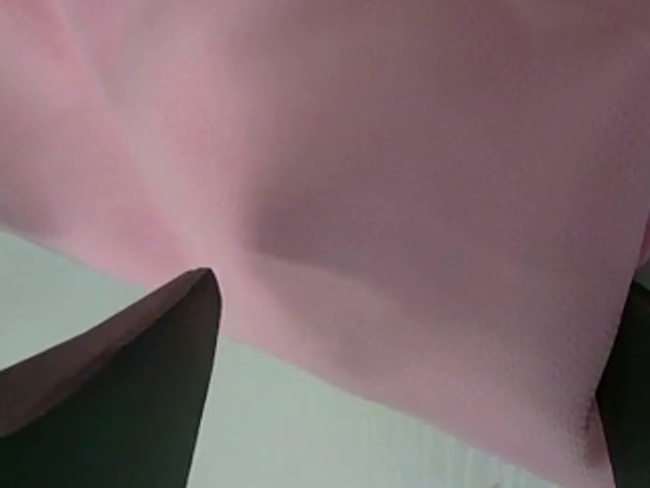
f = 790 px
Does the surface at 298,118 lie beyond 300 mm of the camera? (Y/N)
N
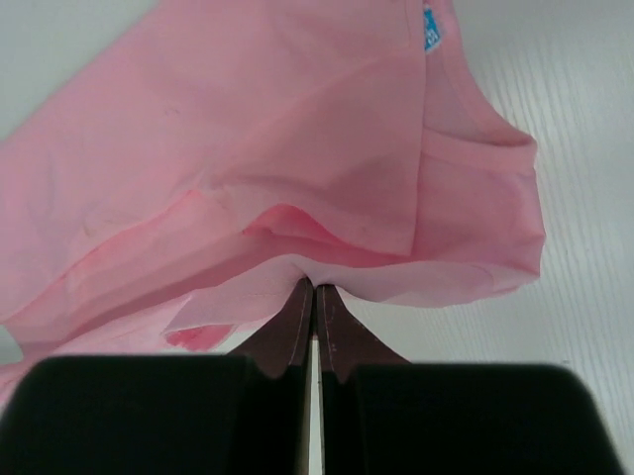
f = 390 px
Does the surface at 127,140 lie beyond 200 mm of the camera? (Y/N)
Y
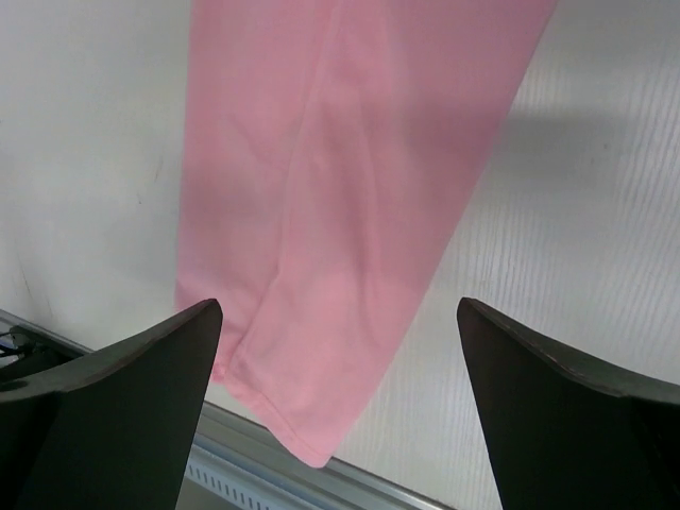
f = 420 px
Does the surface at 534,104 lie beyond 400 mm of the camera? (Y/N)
N
